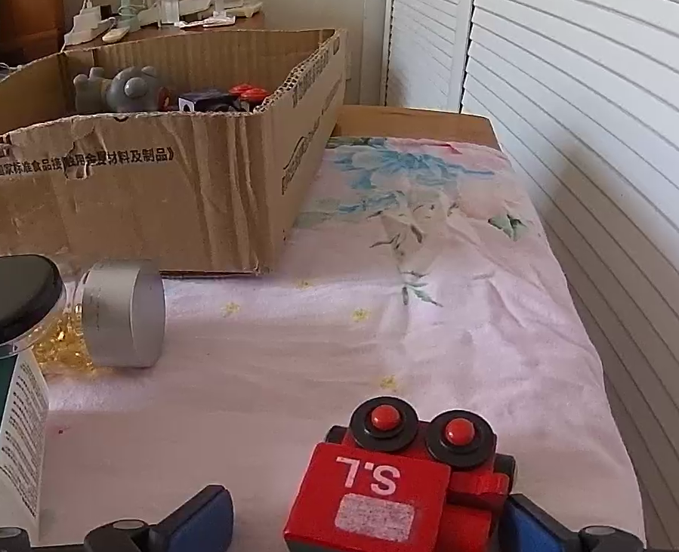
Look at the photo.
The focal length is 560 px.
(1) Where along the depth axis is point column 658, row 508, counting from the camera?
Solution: Its depth is about 0.341 m.
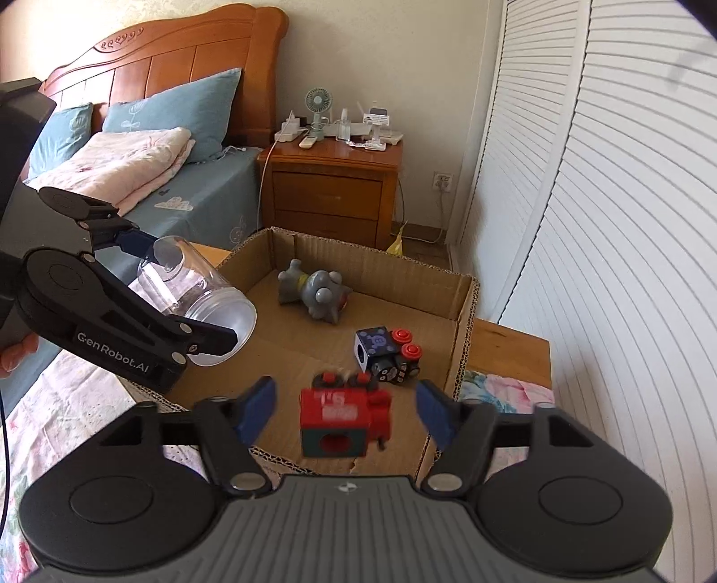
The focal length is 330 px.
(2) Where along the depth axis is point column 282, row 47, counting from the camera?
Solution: Its depth is about 1.036 m.
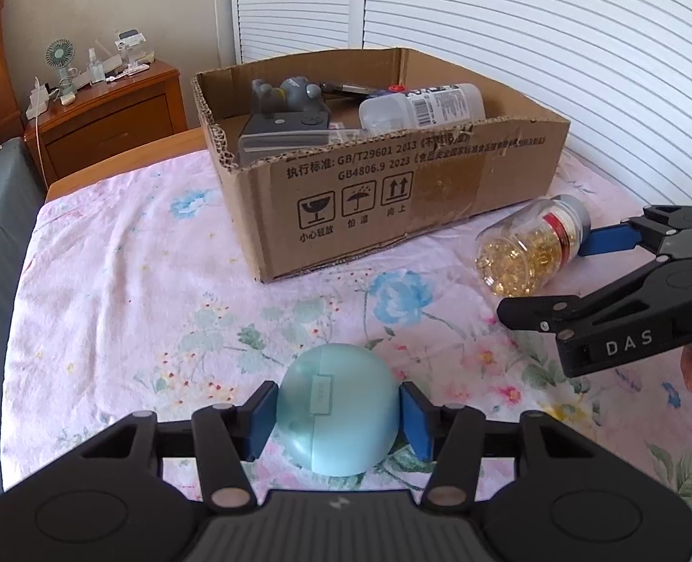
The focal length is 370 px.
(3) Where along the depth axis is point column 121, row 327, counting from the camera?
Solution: Its depth is about 0.183 m.
